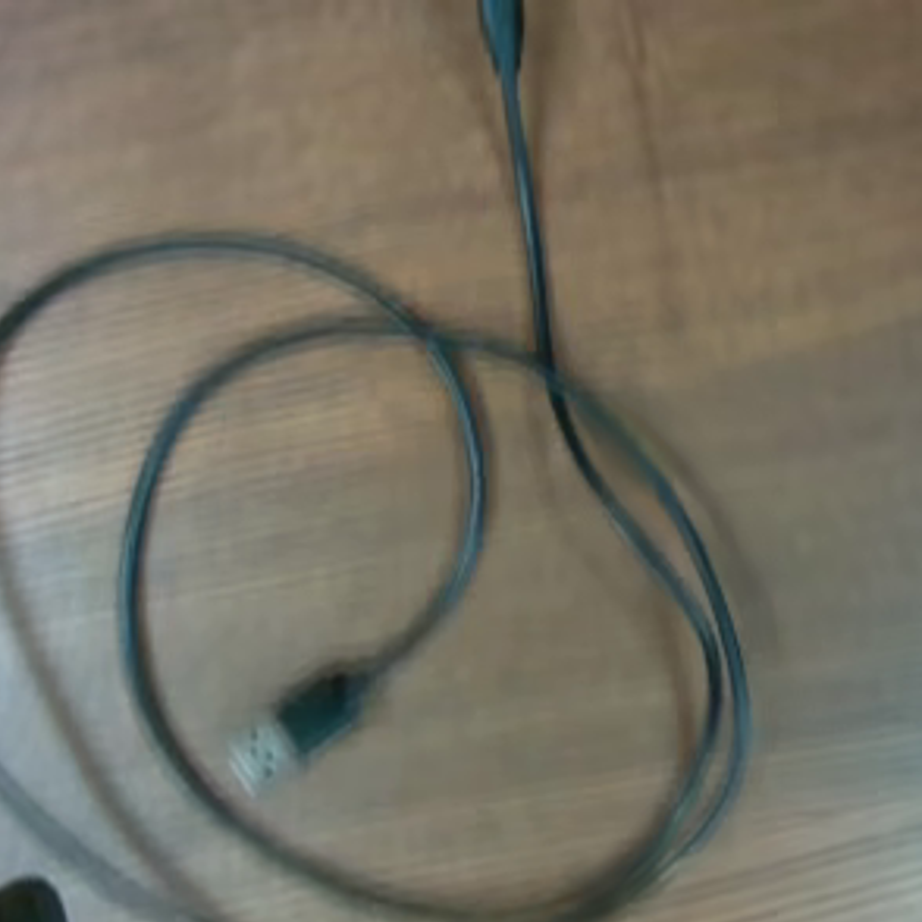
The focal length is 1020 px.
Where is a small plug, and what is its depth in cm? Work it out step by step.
Location: (315, 716)
Opposite edges: (240, 778), (362, 674)
Size in pixels = sqrt((362 - 240)^2 + (778 - 674)^2) = 160 px
Physical size: about 4.0 cm
Distance from the camera = focal length * physical size / size in pixels = 1020 * 4.0 / 160 = 25.5 cm
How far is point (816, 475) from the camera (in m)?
0.25
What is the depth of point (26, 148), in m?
0.23
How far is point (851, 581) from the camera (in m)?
0.26
